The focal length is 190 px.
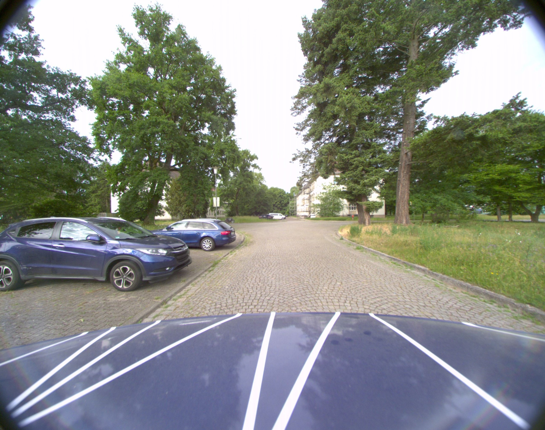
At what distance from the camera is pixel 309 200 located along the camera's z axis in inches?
2734

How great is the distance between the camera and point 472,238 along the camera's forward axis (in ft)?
29.2

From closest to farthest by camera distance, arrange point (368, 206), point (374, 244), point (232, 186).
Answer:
1. point (374, 244)
2. point (368, 206)
3. point (232, 186)

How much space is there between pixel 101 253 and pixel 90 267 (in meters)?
0.32

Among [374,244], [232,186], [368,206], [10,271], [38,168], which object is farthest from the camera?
[232,186]

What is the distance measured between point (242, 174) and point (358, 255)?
5460 centimetres

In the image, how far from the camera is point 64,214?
817 inches

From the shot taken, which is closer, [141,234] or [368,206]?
[141,234]

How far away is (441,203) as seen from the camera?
506 inches

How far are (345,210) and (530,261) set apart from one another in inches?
1872

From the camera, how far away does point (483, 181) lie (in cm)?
1993

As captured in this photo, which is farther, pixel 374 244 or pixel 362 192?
pixel 362 192

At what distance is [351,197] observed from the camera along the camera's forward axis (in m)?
16.4

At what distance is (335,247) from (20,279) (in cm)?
1030

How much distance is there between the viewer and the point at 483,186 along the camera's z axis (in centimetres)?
2067

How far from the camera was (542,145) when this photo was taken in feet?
53.1

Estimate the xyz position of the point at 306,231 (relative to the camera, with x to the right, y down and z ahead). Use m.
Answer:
(3.03, 1.33, 17.69)

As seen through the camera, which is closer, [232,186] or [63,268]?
[63,268]

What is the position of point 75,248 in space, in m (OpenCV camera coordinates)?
(-4.50, 0.71, 4.34)

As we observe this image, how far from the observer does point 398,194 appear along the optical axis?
15.4 metres

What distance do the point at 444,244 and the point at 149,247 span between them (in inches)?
393

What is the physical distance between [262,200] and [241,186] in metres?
17.4

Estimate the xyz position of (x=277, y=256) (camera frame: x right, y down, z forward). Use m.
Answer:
(0.18, 1.62, 7.91)
